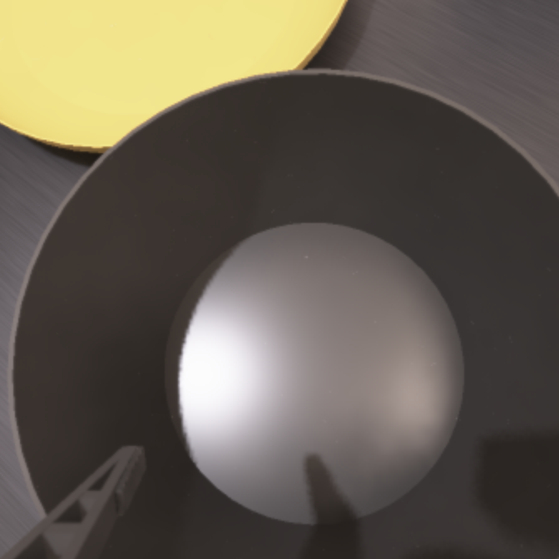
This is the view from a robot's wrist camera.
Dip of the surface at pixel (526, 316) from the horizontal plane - 80°
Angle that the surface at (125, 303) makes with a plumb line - 12°
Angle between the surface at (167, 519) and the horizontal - 79°
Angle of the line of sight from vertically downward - 16°
